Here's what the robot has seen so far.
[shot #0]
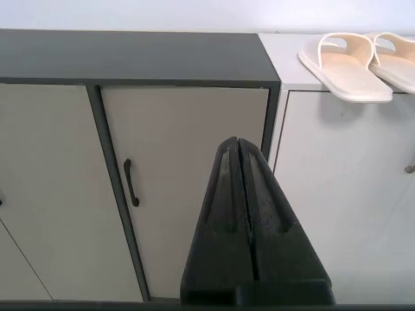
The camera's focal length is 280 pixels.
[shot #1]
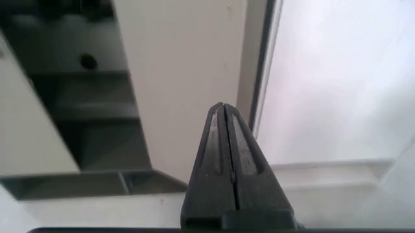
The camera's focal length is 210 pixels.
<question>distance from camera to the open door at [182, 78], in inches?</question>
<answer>13.1 inches.</answer>
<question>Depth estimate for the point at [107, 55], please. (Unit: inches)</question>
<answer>21.6 inches.</answer>
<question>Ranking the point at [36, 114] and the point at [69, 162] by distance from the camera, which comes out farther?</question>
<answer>The point at [69, 162].</answer>
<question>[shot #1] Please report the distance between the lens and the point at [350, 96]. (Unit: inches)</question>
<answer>16.4 inches.</answer>
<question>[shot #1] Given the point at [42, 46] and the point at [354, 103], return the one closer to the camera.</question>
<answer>The point at [354, 103].</answer>
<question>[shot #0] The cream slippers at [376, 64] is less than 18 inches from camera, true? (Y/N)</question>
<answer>Y.</answer>
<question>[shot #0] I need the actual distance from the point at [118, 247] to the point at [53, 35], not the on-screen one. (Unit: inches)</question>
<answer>15.1 inches.</answer>
